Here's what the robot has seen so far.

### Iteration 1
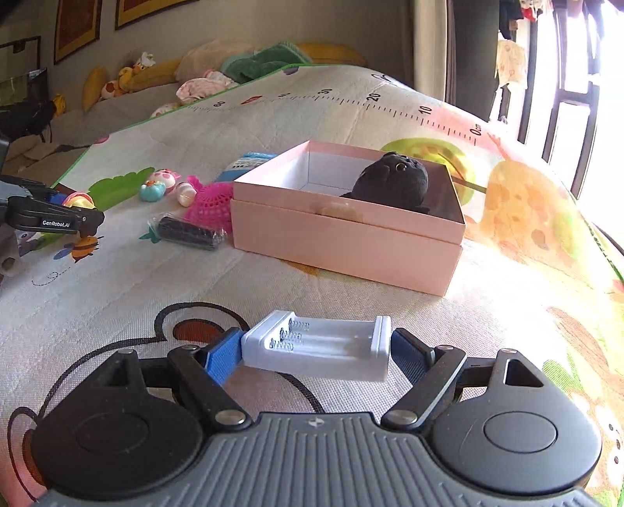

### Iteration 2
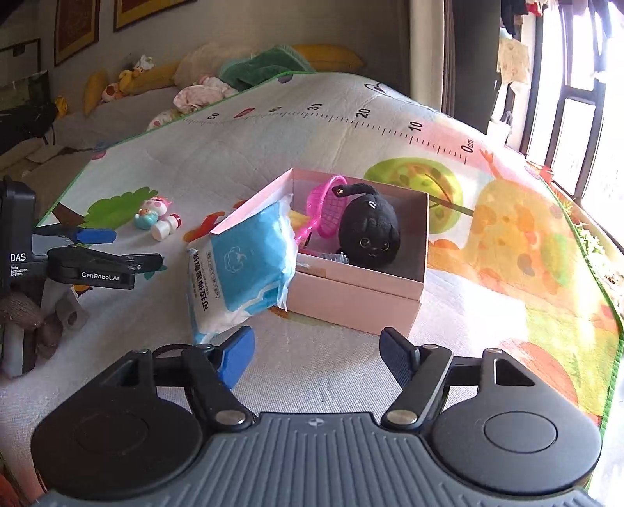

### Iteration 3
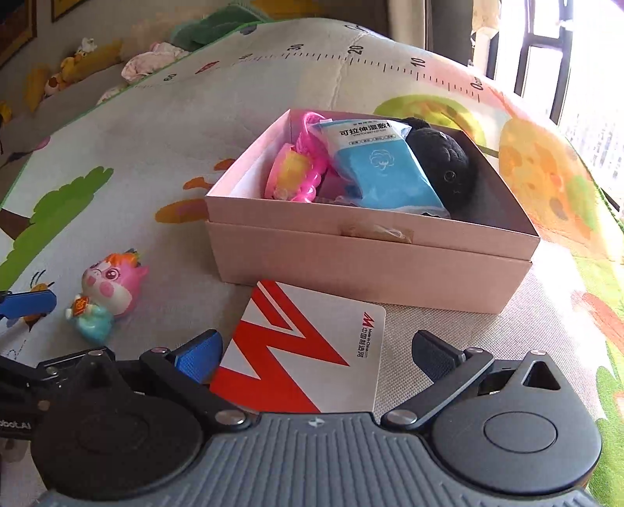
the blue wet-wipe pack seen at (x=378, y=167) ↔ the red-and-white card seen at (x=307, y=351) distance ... 14 cm
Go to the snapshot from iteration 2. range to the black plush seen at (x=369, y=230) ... 29 cm
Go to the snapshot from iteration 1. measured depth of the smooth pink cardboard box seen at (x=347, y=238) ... 23 cm
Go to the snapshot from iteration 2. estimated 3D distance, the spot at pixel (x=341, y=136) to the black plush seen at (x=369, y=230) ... 26 cm
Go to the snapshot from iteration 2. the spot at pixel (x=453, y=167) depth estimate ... 43 cm
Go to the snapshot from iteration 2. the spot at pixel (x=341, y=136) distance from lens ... 47 cm
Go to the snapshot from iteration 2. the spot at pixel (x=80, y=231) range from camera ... 25 cm
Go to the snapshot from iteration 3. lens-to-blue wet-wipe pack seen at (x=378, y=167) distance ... 20 cm
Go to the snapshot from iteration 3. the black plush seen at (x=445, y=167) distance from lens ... 21 cm
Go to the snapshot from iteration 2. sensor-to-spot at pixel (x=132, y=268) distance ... 21 cm
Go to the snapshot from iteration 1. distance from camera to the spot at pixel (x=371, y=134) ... 45 cm
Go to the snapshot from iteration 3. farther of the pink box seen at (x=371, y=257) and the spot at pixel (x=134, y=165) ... the spot at pixel (x=134, y=165)
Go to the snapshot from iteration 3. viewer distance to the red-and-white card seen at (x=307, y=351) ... 15 cm
